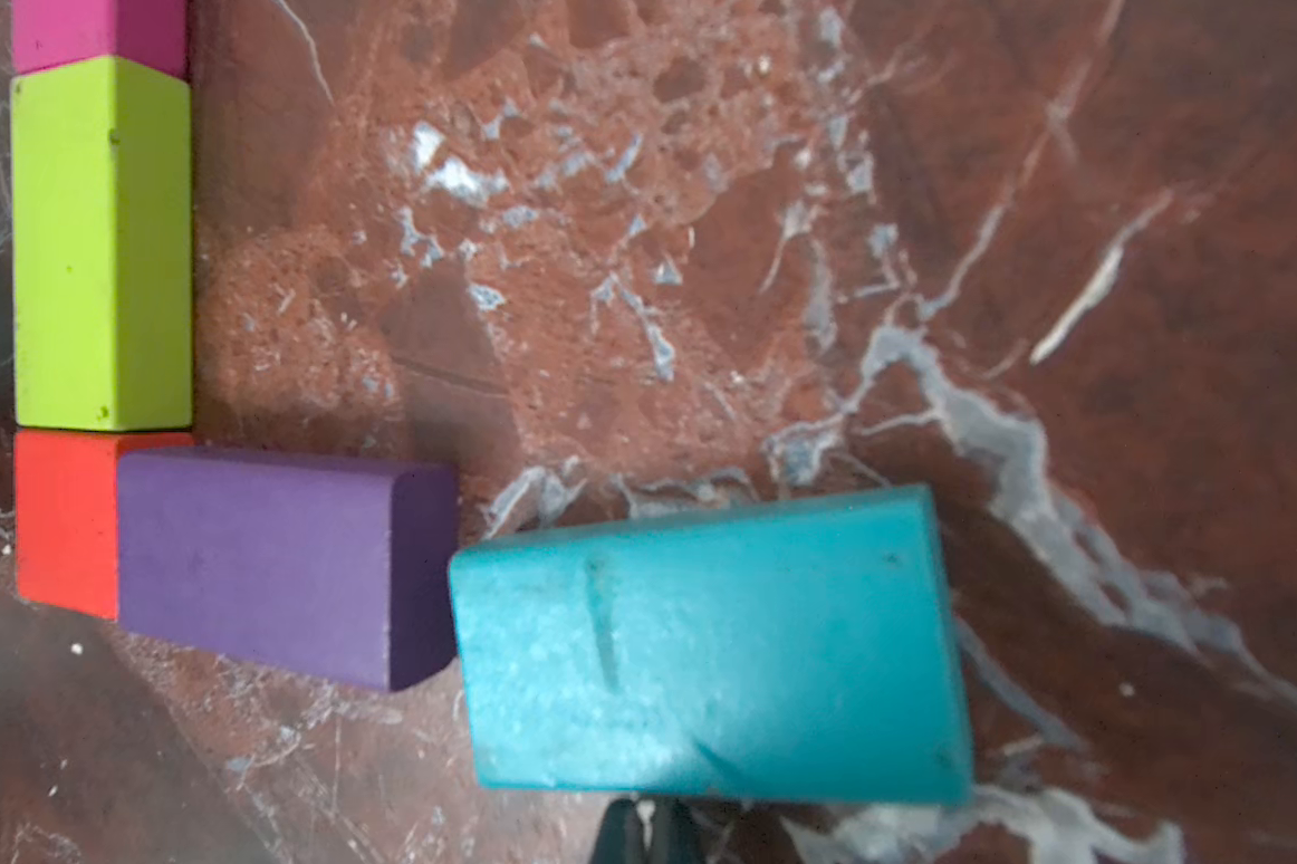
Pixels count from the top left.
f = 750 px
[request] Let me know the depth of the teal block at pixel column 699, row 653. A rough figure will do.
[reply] around 85 millimetres
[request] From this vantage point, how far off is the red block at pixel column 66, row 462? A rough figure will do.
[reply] around 133 millimetres
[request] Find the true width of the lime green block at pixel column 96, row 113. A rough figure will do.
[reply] around 32 millimetres
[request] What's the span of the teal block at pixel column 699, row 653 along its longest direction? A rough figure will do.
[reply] around 60 millimetres
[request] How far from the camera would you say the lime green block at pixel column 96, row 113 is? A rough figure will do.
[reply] around 128 millimetres
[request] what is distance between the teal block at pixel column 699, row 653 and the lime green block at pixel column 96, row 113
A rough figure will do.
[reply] around 130 millimetres
